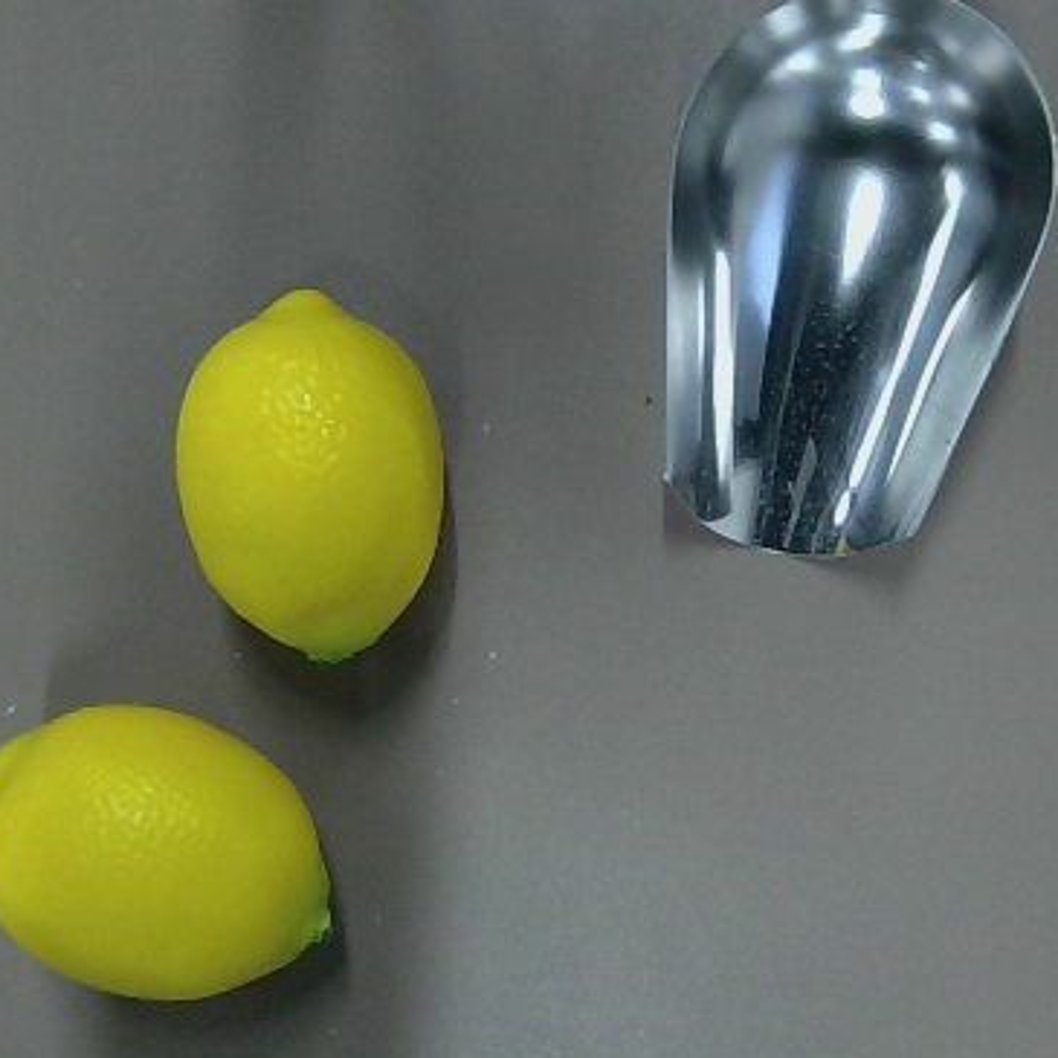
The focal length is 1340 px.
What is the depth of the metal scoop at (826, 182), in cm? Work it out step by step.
True size ≈ 9.7 cm
Opposite edges: (675, 173), (1054, 196)
Apparent size = √((1054 − 675)² + (196 − 173)²) = 380 px
Distance = focal length × true size ÷ apparent size = 1340 × 9.7 ÷ 380 = 34.2 cm
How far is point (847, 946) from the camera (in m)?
0.376
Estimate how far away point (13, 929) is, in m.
0.324
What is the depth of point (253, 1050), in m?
0.373
